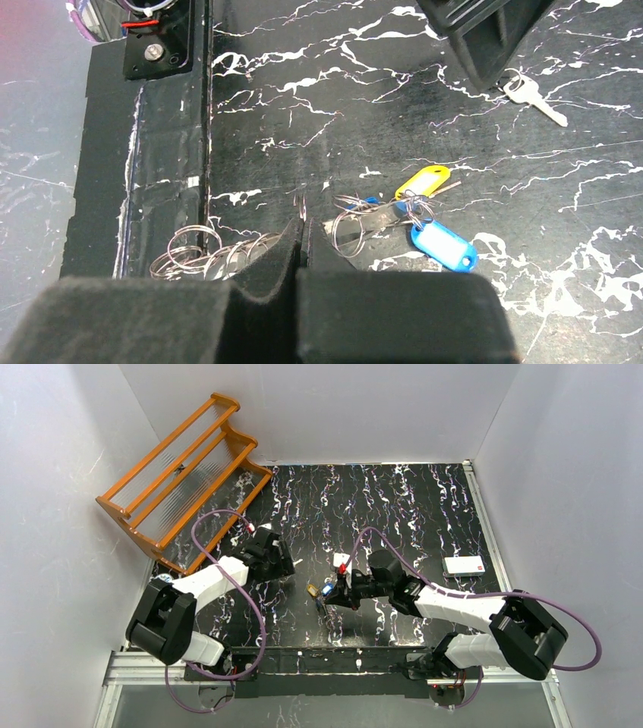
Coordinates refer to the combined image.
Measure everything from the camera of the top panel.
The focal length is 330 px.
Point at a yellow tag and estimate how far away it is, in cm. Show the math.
Position in the image: (422, 182)
Edges: (414, 175), (430, 194)
Size in the image = √((430 − 414)² + (194 − 175)²) = 25 px
True size ≈ 1.8 cm
Depth = focal length × true size ÷ size in the image = 330 × 1.8 ÷ 25 = 23.8 cm
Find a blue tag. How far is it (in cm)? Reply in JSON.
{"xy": [443, 244], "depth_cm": 22.1}
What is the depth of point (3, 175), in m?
0.309
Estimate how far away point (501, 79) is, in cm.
25.9
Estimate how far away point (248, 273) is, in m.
0.084
